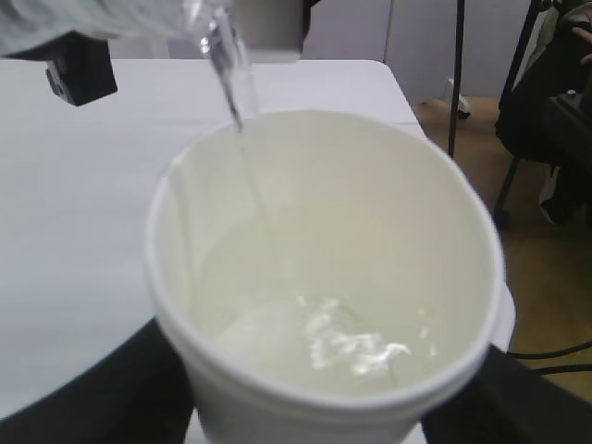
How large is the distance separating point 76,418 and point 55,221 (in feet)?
0.882

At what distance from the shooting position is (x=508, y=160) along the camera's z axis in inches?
61.58

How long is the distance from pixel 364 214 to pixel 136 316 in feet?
0.547

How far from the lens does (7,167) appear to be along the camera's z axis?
355mm

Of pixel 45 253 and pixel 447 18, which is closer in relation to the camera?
pixel 45 253

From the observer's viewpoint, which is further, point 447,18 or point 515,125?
point 447,18

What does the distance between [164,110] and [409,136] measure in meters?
0.375

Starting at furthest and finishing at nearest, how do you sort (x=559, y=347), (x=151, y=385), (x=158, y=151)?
1. (x=559, y=347)
2. (x=158, y=151)
3. (x=151, y=385)

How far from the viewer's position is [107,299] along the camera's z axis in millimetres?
250

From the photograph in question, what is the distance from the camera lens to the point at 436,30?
152.0 centimetres

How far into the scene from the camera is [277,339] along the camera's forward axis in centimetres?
13.4

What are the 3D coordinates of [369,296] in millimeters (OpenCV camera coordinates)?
(21, 25, 129)

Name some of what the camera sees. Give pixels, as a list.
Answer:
- thin clear stream (245, 138)

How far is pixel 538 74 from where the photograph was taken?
3.456ft

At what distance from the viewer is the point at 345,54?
1500mm

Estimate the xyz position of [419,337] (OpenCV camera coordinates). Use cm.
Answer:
(2.8, 3.0, 10.5)

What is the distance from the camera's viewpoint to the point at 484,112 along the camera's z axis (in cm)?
183.7

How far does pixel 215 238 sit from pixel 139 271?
0.168 m
